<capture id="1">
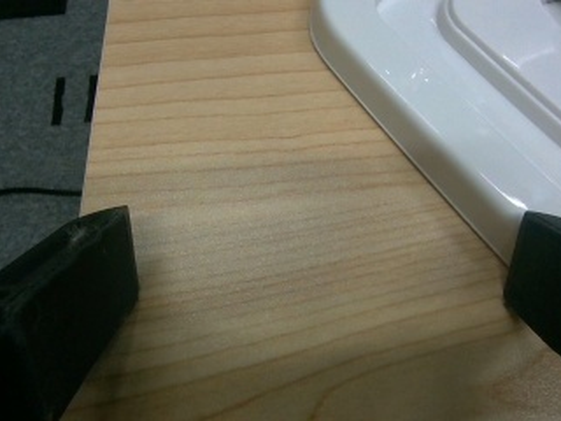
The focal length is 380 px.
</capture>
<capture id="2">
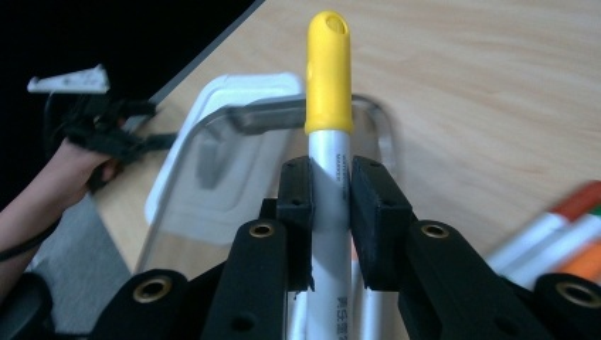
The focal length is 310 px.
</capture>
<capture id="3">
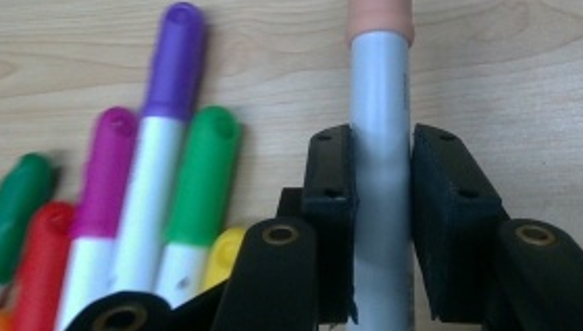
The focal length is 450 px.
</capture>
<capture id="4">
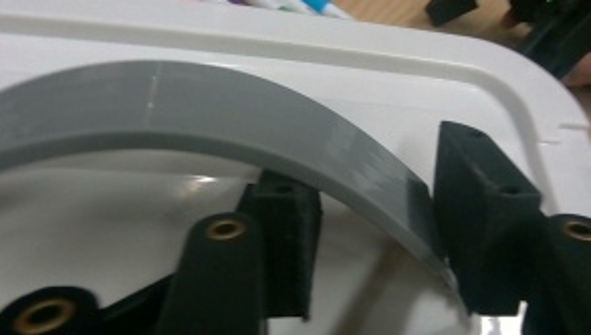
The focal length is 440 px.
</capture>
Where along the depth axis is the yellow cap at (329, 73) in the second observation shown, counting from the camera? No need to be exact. roughly 11 cm
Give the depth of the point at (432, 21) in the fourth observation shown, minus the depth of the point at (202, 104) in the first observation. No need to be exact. 23 cm
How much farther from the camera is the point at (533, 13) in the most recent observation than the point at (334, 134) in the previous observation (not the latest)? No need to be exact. 21 cm
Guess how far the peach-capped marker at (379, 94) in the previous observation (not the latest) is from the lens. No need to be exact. roughly 10 cm
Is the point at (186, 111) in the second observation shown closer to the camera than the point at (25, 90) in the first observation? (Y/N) Y
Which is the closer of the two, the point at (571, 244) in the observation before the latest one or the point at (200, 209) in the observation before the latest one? the point at (571, 244) in the observation before the latest one
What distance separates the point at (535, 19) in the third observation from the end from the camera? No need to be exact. roughly 34 cm
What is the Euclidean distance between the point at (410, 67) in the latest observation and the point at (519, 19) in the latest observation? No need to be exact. roughly 23 cm
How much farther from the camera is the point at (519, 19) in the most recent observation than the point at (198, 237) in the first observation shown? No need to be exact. 22 cm
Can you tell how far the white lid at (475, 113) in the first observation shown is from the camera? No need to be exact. roughly 11 cm
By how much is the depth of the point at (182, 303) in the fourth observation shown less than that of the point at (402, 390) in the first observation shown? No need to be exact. 3 cm
